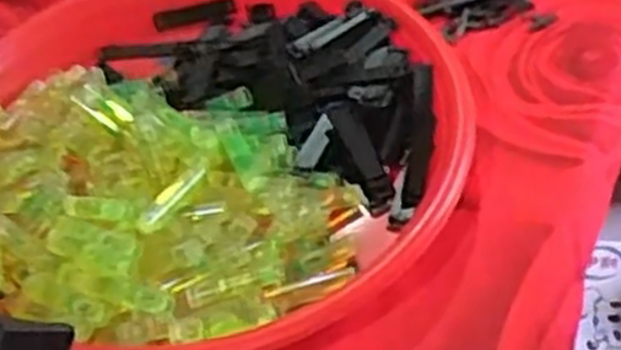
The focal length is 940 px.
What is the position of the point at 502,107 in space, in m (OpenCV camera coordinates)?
(0.095, -0.033, 0.460)

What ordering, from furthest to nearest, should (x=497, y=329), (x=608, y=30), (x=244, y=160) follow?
(x=608, y=30) > (x=244, y=160) > (x=497, y=329)

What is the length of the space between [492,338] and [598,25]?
20.9 cm

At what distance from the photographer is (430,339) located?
0.390 m

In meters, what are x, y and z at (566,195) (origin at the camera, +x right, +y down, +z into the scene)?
(0.118, 0.010, 0.428)

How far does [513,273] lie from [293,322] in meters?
0.102

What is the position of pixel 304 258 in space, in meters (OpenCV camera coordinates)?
(-0.002, 0.036, 0.410)

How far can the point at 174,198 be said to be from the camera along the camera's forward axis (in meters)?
0.426

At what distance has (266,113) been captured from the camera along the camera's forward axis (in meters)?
0.457

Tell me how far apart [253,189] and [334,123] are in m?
0.052

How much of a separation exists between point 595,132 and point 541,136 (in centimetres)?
2.8

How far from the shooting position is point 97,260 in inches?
15.61

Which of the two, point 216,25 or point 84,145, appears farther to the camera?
point 216,25

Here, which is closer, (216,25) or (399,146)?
(399,146)

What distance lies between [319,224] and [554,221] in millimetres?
106

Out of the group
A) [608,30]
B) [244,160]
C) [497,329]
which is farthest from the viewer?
[608,30]

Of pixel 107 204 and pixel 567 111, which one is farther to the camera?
pixel 567 111

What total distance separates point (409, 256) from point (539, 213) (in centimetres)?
7.7

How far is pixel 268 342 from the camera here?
0.369 meters

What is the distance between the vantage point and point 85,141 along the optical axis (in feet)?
1.501

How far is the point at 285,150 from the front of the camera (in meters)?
0.437

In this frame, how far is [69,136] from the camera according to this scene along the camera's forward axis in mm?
460

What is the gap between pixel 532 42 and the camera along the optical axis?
0.499 meters
